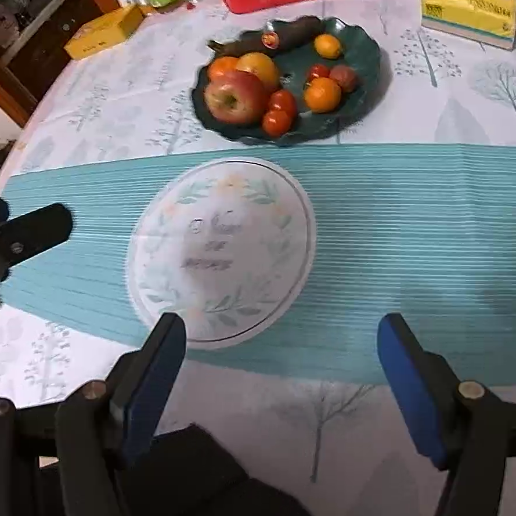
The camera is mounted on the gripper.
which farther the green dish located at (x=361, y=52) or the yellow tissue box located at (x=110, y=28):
The yellow tissue box.
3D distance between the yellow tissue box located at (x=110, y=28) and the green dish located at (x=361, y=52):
550 mm.
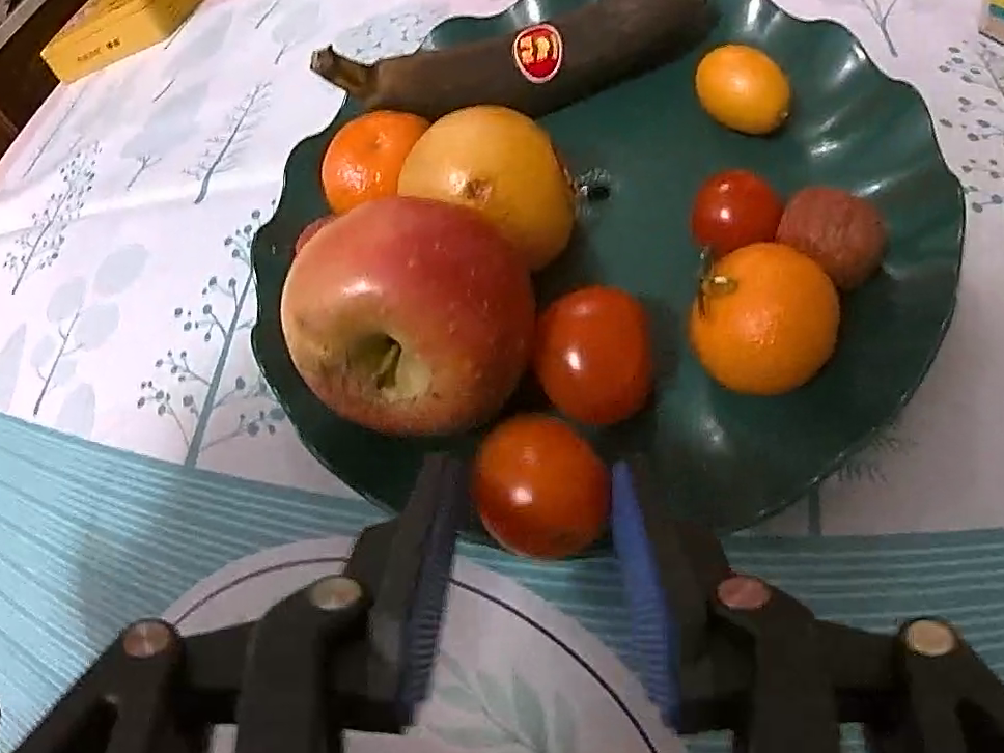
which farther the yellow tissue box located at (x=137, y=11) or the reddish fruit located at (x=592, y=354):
The yellow tissue box.
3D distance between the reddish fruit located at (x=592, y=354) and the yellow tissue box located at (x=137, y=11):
516 mm.
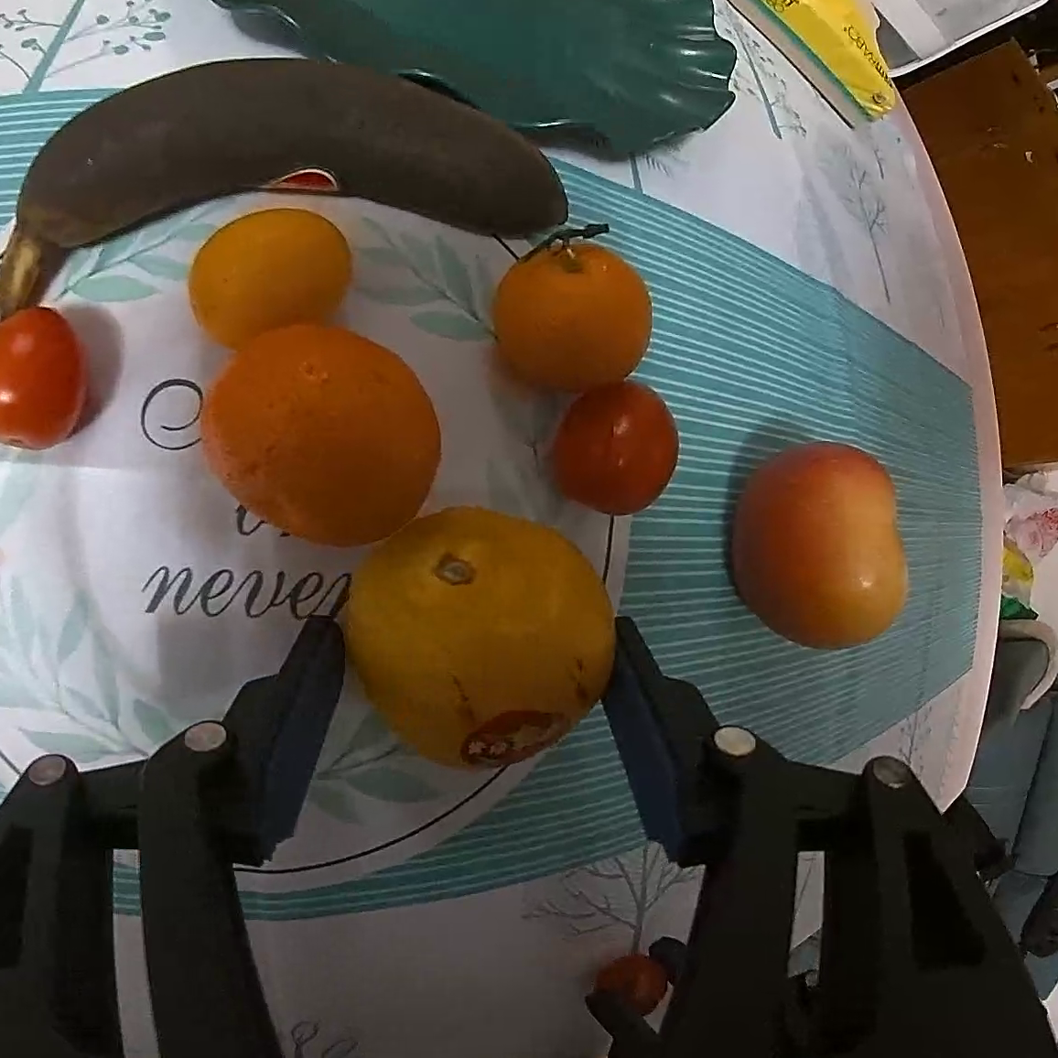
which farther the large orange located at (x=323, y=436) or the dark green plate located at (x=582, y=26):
The dark green plate.
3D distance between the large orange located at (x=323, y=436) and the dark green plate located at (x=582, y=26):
208 mm.
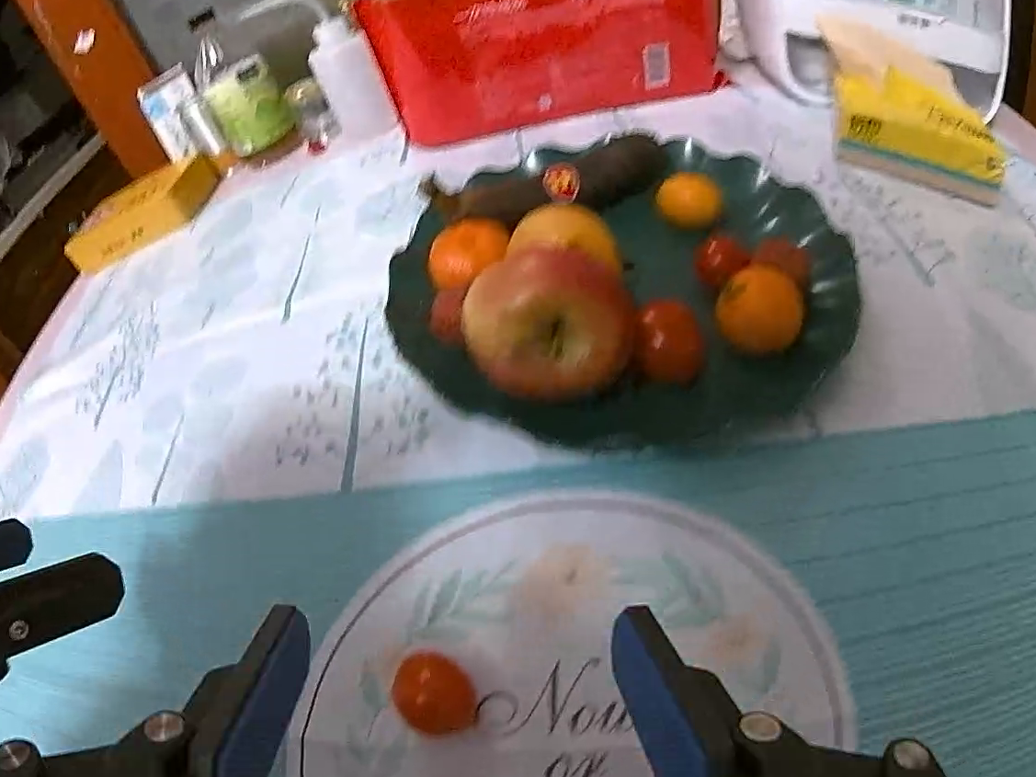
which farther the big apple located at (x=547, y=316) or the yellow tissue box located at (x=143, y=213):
The yellow tissue box.
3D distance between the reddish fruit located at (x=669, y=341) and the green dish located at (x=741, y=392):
37 mm.
